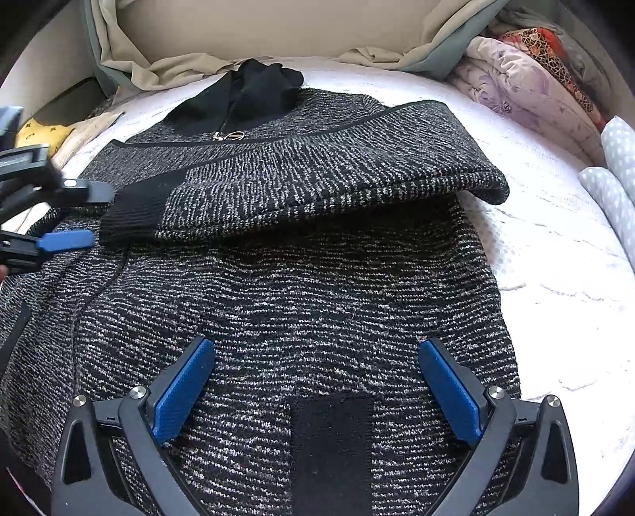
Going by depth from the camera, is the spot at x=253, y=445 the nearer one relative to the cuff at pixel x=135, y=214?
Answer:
yep
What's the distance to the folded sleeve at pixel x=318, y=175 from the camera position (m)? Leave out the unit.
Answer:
0.142
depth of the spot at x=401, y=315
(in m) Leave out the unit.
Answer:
0.112
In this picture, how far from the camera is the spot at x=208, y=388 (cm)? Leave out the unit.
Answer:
9.1
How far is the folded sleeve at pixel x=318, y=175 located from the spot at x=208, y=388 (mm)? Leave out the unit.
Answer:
132
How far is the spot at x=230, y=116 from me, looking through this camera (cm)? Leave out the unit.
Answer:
29.1
